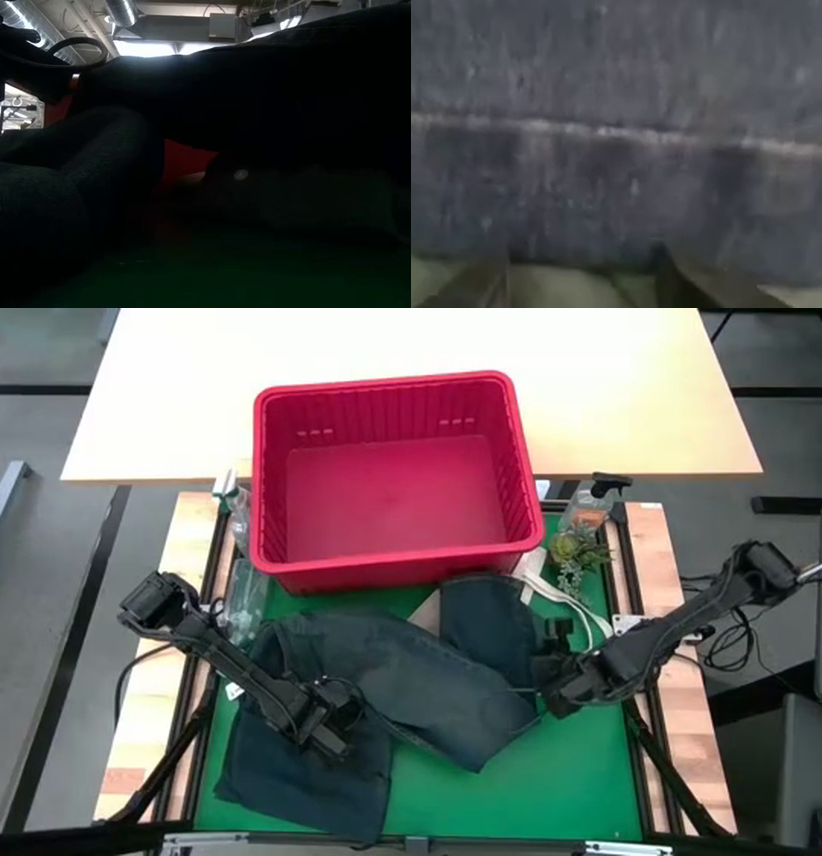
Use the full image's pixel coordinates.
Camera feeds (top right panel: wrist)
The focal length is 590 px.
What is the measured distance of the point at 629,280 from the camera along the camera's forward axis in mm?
113

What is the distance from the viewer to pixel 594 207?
0.351ft

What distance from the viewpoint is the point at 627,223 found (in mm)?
110

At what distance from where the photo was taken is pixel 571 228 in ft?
0.353

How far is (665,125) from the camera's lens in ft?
0.351

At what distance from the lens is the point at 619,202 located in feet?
0.354

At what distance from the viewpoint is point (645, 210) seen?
4.32 inches
